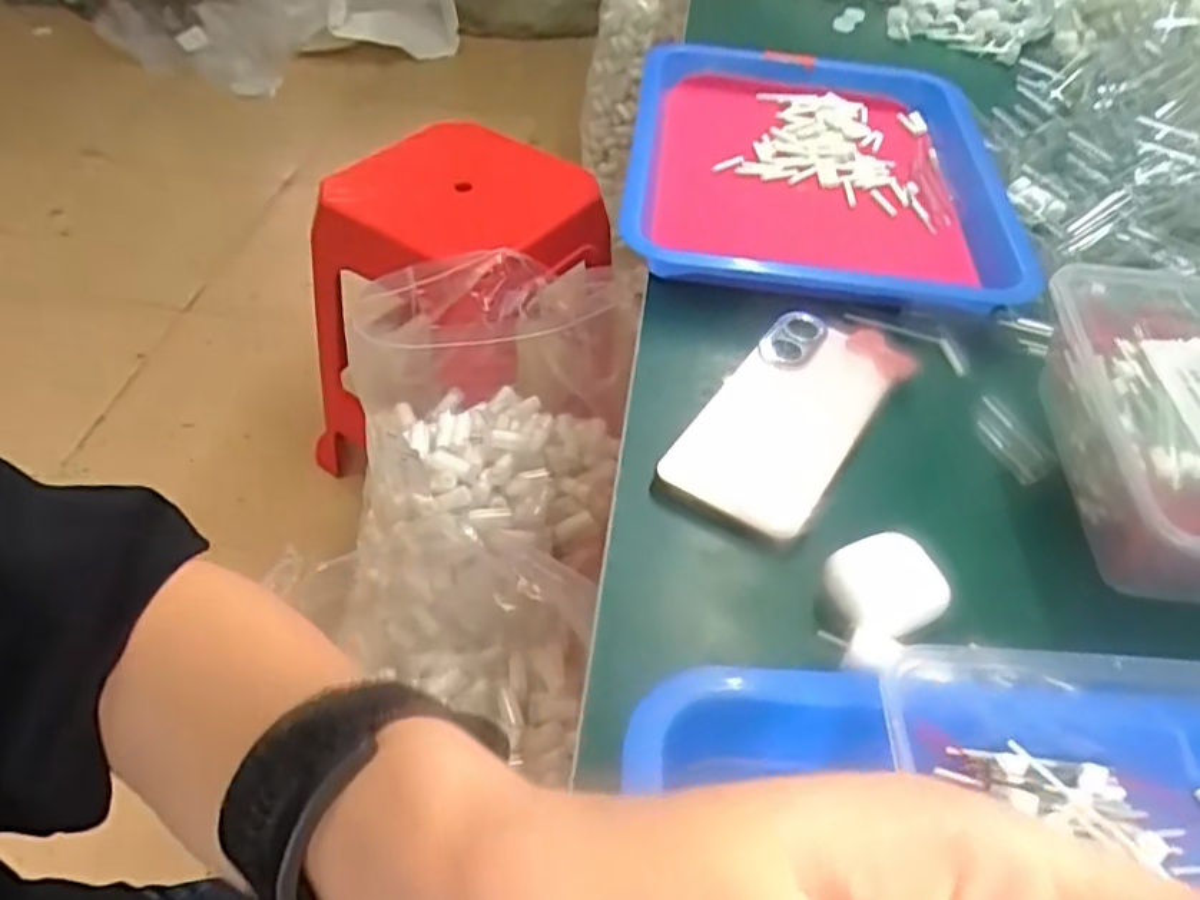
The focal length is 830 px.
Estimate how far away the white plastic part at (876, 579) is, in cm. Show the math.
Edges: (820, 588), (950, 588)
True size ≈ 5.7 cm
Size in pixels = 950 - 820 = 130 px
Distance = focal length × true size / size in pixels = 830 × 5.7 / 130 = 36.4 cm
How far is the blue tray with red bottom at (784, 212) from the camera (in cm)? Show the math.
Edges: (616, 219), (1040, 267)
True size ≈ 31.2 cm
Size in pixels = √((1040 - 616)² + (267 - 219)²) = 427 px
Distance = focal length × true size / size in pixels = 830 × 31.2 / 427 = 60.6 cm
